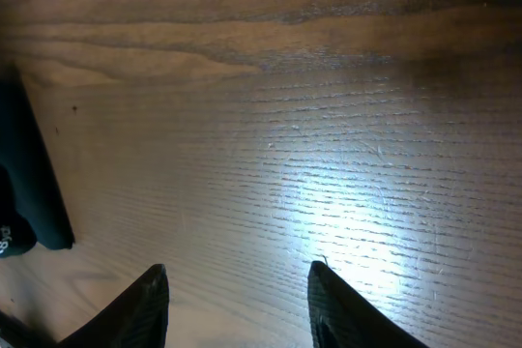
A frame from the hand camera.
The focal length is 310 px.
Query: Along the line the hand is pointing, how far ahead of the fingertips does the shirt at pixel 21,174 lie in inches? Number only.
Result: 7.2
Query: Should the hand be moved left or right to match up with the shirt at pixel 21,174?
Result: left
